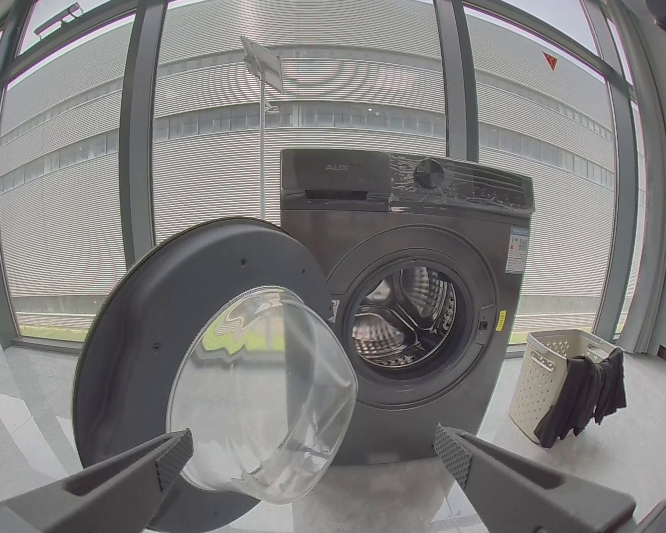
From where the picture was taken, point [125, 109] is about 33.2 inches away.
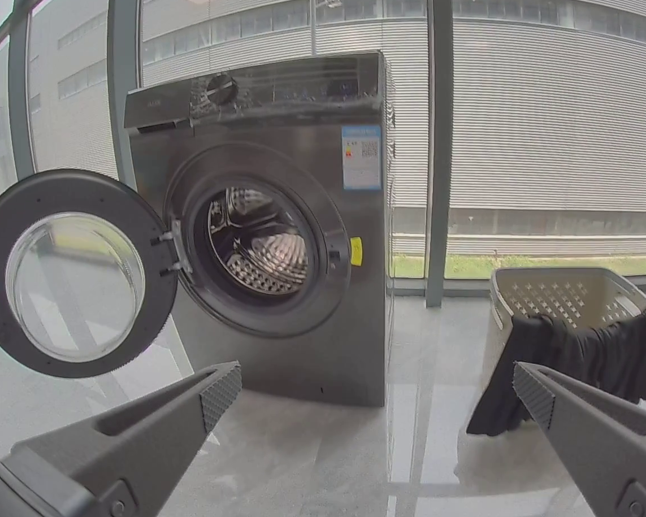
From where the picture was taken, the ribbed grey building seen at [573, 68] is about 27.7 inches away.
